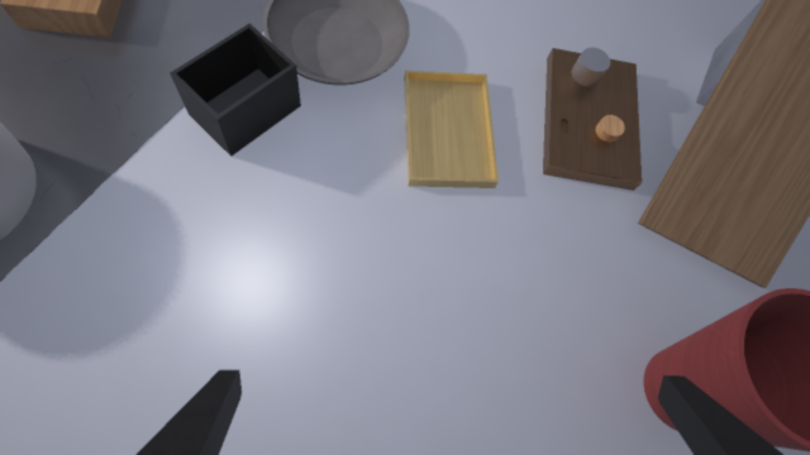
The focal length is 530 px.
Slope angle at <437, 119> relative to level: 0°
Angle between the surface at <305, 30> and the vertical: 90°
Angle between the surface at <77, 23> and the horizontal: 90°
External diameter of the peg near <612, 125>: 0.020 m
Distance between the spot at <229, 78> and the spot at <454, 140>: 0.182 m
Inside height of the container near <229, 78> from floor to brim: 0.046 m
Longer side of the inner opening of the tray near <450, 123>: 0.097 m
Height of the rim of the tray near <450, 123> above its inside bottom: 0.009 m
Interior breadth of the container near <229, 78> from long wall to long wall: 0.045 m
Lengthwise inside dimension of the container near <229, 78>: 0.063 m
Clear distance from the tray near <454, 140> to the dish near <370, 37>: 0.011 m
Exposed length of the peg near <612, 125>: 0.009 m
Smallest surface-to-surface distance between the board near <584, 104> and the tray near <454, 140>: 0.040 m
